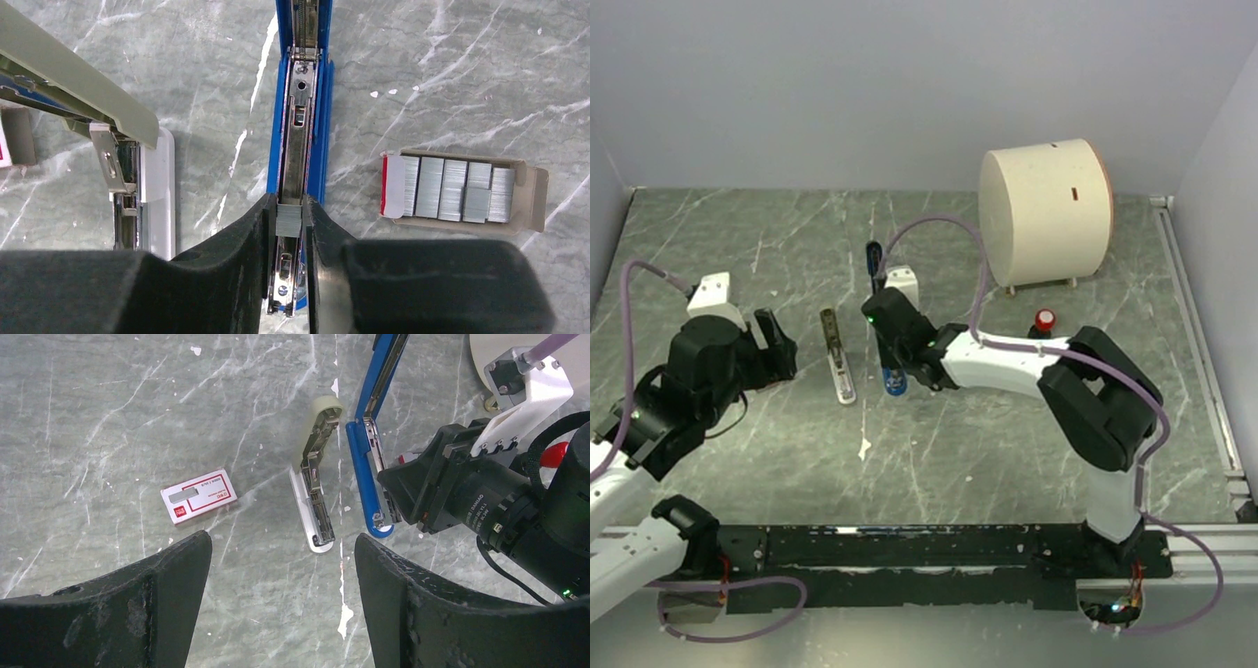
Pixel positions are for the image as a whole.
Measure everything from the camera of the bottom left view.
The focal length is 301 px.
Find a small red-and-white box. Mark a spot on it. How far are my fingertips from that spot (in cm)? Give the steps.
Where the fingertips would meet: at (281, 537), depth ≈ 14.9 cm
Small red-and-white box: at (199, 494), depth ≈ 30.8 cm
Forward = object depth - fingertip depth = 30.8 - 14.9 = 15.9 cm
Right of the fingertips ≈ -9.1 cm
Down from the fingertips ≈ -2.5 cm
Straight-line distance = sqrt(forward^2 + right^2 + down^2) = sqrt(15.9^2 + (-9.1)^2 + (-2.5)^2) = 18.5 cm
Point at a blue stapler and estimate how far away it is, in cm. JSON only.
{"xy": [360, 472], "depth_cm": 37.9}
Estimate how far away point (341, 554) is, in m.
0.361
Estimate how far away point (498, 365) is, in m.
0.210
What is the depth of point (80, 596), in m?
0.069
